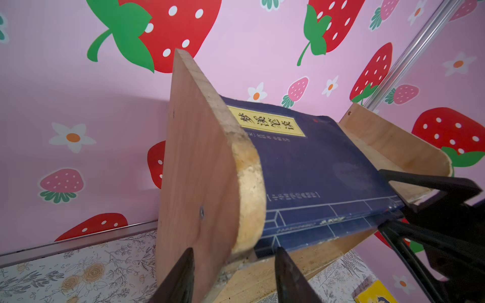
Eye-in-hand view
1. Starting your eye at the navy book @ x=329, y=192 in the image and moving it to the yellow label @ x=255, y=120, does your gaze move right or left?
left
2. To bring the navy book @ x=329, y=192 into the middle of the view after focusing on the yellow label @ x=255, y=120, should I tell the operator to pan right or left?
right
